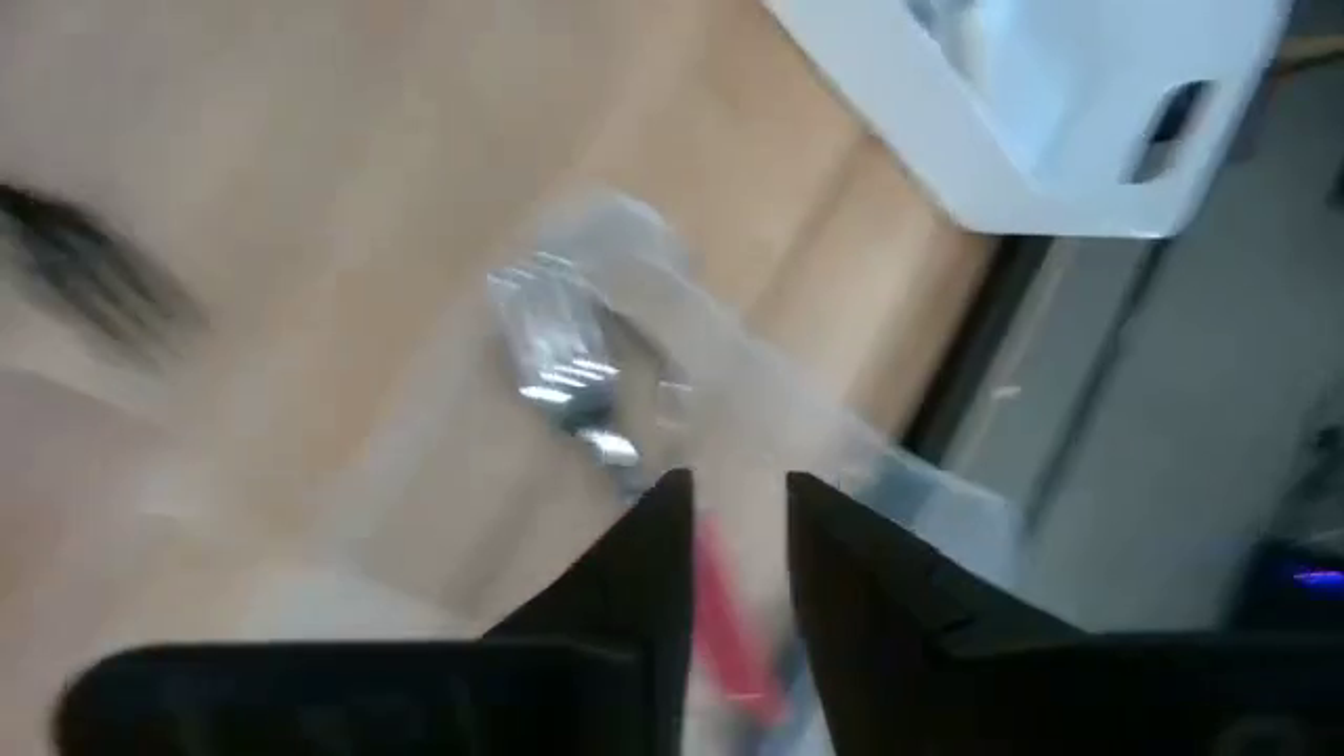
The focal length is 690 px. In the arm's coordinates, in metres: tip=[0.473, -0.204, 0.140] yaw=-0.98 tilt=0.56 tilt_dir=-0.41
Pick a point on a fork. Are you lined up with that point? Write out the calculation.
Fork: at (549, 307)
Spot straight below the gripper: (518, 408)
Offset right in the picture: about 0.010 m
Offset up in the picture: about 0.034 m
Picture right, in the arm's axes = (cos(yaw), sin(yaw)) = (cos(-0.98), sin(-0.98)) = (0.557, -0.830)
Picture up, in the arm's axes = (-sin(yaw), cos(yaw)) = (0.830, 0.557)
Move = offset right * picture right + offset up * picture up = 0.010 * (0.557, -0.830) + 0.034 * (0.830, 0.557) = (0.034, 0.011) m
New position = tip + move = (0.473, -0.204) + (0.034, 0.011) = (0.507, -0.193) m
Length of the move = sqrt(0.034^2 + 0.011^2) = 0.036 m
Lined up (within 0.02 m)? 0.036 >= 0.02, so no
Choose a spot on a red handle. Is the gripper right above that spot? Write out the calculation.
Red handle: at (729, 647)
Spot straight below the gripper: (518, 408)
Offset right in the picture: about 0.078 m
Offset up in the picture: about -0.098 m
Picture right, in the arm's axes = (cos(yaw), sin(yaw)) = (cos(-0.98), sin(-0.98)) = (0.557, -0.830)
Picture up, in the arm's axes = (-sin(yaw), cos(yaw)) = (0.830, 0.557)
Move = offset right * picture right + offset up * picture up = 0.078 * (0.557, -0.830) + (-0.098) * (0.830, 0.557) = (-0.038, -0.119) m
New position = tip + move = (0.473, -0.204) + (-0.038, -0.119) = (0.435, -0.323) m
Length of the move = sqrt((-0.038)^2 + (-0.119)^2) = 0.125 m
Lined up (within 0.02 m)? 0.125 >= 0.02, so no
